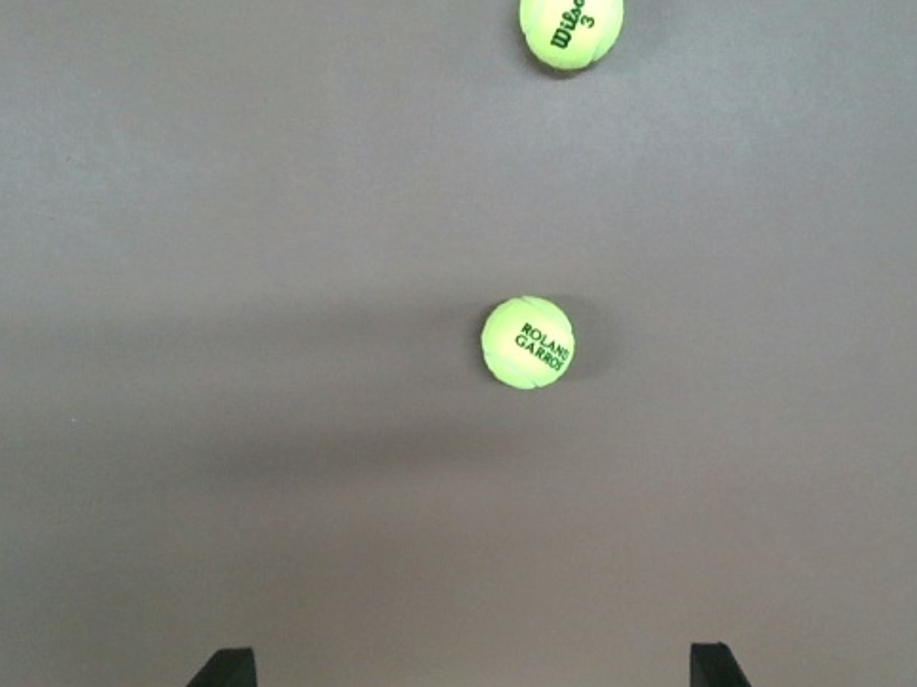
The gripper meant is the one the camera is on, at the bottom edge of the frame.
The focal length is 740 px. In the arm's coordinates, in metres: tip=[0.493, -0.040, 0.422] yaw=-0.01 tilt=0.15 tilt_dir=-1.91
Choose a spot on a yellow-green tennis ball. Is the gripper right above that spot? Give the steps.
Yellow-green tennis ball: at (528, 331)
Spot straight below the gripper: (527, 339)
Offset right in the image: about 0.000 m
Offset up in the image: about 0.005 m
Image right, in the arm's axes = (cos(yaw), sin(yaw)) = (cos(-0.01), sin(-0.01)) = (1.000, -0.010)
Image up, in the arm's axes = (-sin(yaw), cos(yaw)) = (0.010, 1.000)
Move = offset right * image right + offset up * image up = 0.000 * (1.000, -0.010) + 0.005 * (0.010, 1.000) = (0.000, 0.005) m
Goal = tip + move = (0.493, -0.040) + (0.000, 0.005) = (0.493, -0.035) m
Distance to move = sqrt(0.000^2 + 0.005^2) = 0.005 m
Lined up (within 0.02 m)? 0.005 < 0.02, so yes
